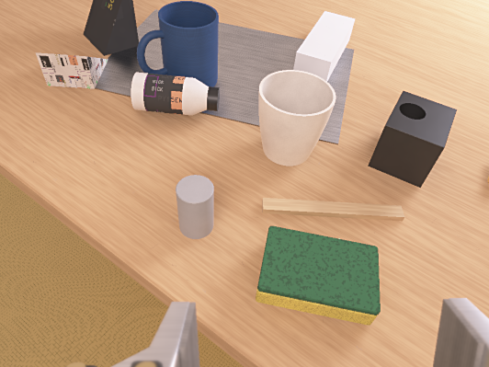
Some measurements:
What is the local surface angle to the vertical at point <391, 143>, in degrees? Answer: Approx. 0°
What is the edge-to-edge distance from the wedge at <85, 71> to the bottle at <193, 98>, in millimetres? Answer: Approx. 67 millimeters
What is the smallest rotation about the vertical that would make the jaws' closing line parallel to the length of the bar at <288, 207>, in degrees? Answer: Approx. 1°
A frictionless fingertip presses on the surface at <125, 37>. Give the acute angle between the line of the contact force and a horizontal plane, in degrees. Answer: Approx. 0°
